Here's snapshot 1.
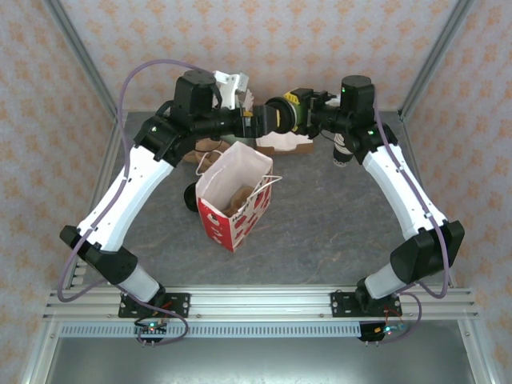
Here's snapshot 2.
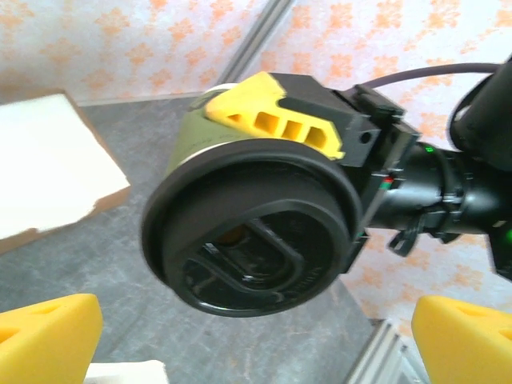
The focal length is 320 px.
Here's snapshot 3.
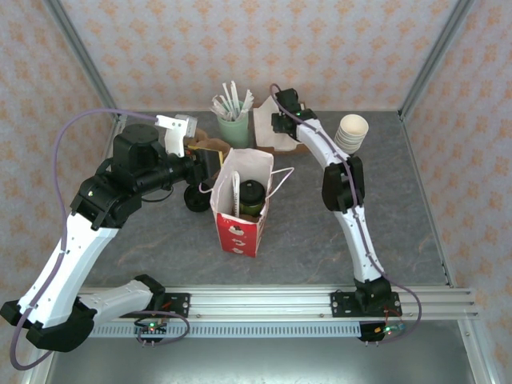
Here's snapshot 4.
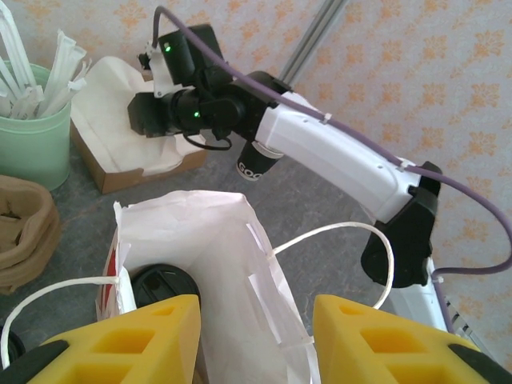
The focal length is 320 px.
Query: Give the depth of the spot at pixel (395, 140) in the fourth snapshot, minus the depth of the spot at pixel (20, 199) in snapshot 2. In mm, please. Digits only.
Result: 358
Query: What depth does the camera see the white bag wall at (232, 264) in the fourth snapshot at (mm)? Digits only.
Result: 327
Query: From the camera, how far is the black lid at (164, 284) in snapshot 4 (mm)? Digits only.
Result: 354
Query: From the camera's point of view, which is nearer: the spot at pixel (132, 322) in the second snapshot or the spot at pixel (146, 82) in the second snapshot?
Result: spot at pixel (132, 322) in the second snapshot
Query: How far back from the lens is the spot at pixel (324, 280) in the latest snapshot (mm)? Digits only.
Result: 625
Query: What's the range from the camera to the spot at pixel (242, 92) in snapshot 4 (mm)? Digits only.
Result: 347
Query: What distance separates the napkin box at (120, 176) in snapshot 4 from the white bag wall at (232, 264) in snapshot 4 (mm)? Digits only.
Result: 277
